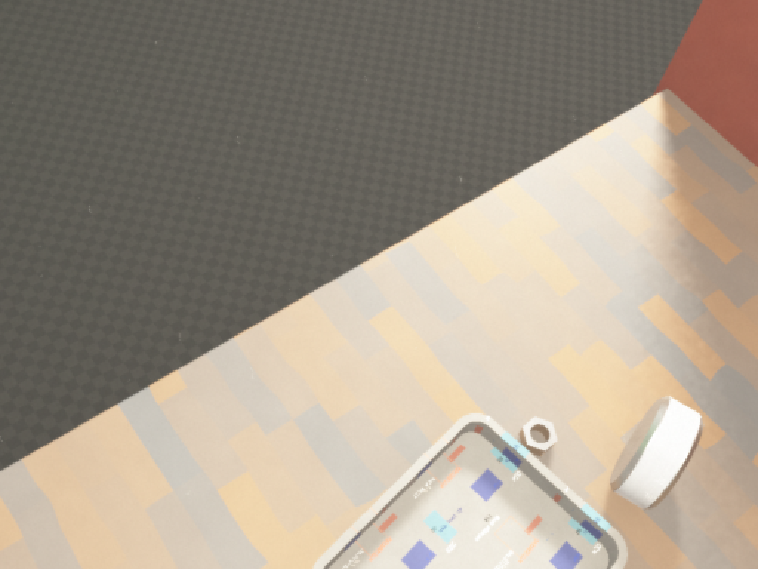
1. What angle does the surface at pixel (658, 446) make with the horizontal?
24°
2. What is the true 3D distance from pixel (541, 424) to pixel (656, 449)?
10 cm
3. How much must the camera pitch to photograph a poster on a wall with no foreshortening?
58°
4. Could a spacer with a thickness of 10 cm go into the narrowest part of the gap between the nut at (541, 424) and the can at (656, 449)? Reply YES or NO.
NO
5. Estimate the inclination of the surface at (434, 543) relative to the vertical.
90°
